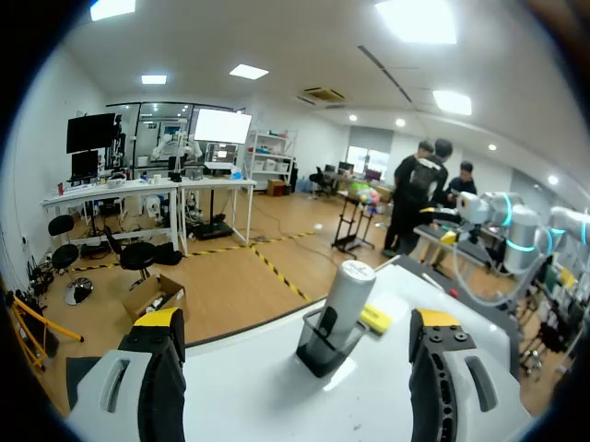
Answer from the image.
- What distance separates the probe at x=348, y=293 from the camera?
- 0.21 metres
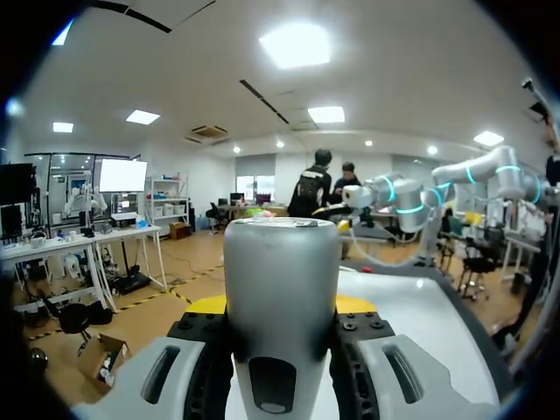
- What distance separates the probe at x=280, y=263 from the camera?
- 0.07 metres
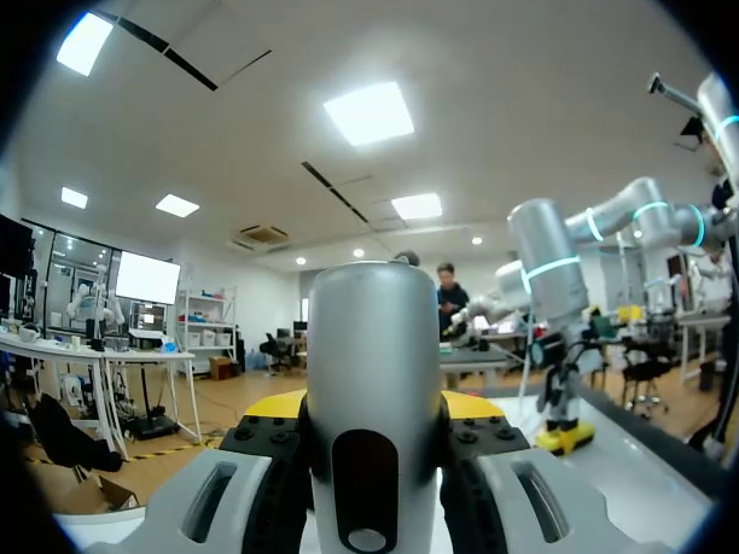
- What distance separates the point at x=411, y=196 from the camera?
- 3.20 metres
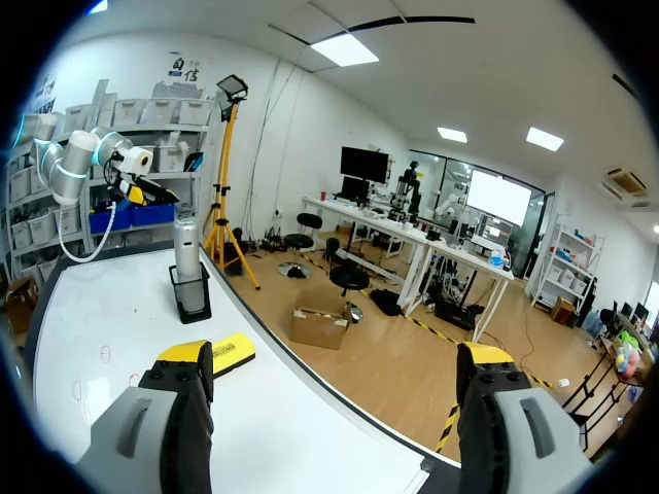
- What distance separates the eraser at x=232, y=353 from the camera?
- 0.29 metres
